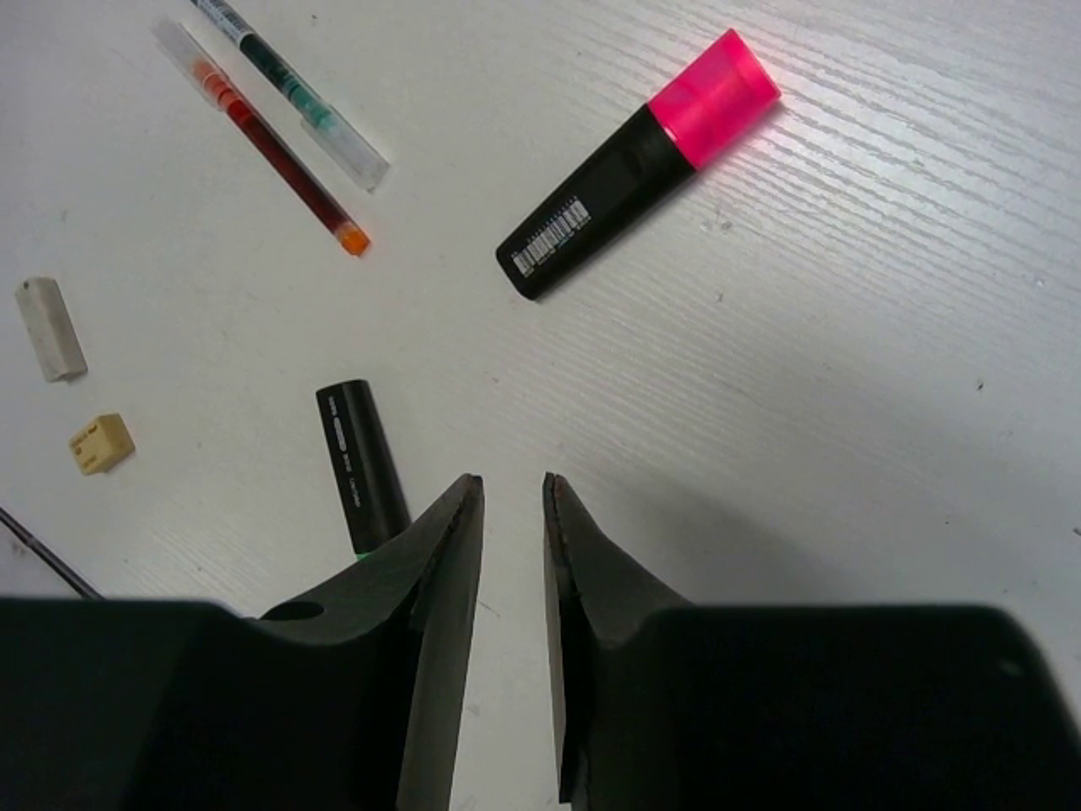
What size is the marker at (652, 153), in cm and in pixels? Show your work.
Real span: about 10.4 cm
Edges: (511, 279), (757, 61)
Span in the image = sqrt((757 - 511)^2 + (279 - 61)^2) = 329 px
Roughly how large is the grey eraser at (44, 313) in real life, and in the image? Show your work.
Real span: about 5.6 cm
Edges: (32, 279), (67, 378)
Span in the image = sqrt((67 - 32)^2 + (378 - 279)^2) = 105 px
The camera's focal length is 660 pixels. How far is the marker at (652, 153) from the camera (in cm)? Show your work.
Distance from the camera = focal length * real span / span in the image = 660 * 10.4 / 329 = 20.9 cm
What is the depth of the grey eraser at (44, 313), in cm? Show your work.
Distance from the camera = focal length * real span / span in the image = 660 * 5.6 / 105 = 35.2 cm
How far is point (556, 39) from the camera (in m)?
0.23
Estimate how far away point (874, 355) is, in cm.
20.7
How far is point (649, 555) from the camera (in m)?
0.25
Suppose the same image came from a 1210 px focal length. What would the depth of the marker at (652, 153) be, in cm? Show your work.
Distance from the camera = focal length * real span / span in the image = 1210 * 10.4 / 329 = 38.2 cm
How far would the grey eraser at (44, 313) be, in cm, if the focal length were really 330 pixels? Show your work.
Distance from the camera = focal length * real span / span in the image = 330 * 5.6 / 105 = 17.6 cm
